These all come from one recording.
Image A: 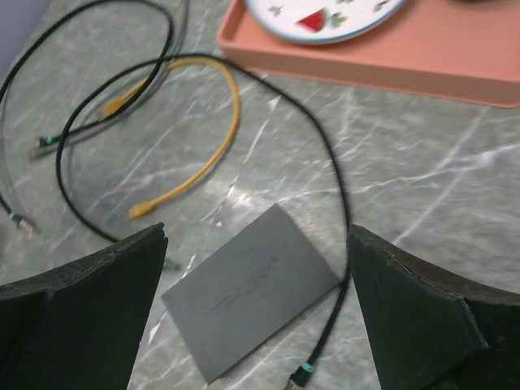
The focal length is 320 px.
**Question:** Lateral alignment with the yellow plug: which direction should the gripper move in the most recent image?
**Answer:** left

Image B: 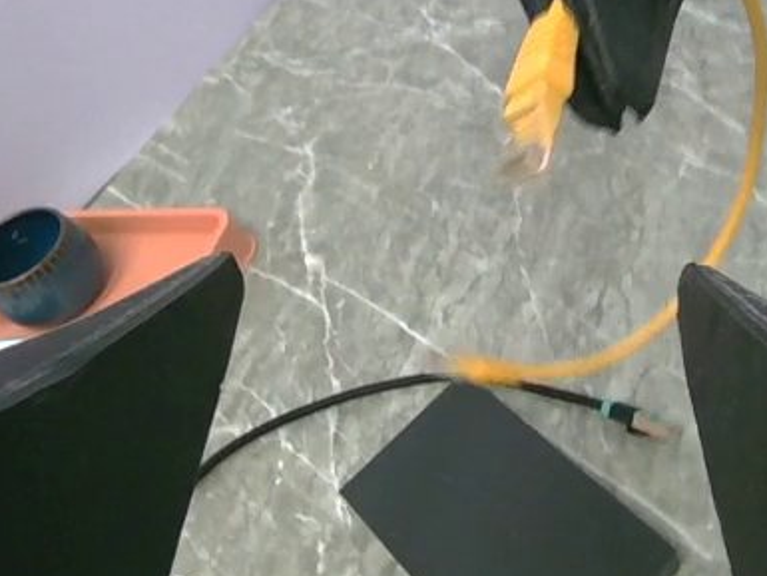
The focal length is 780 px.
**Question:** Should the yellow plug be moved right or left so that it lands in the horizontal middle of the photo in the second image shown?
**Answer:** left

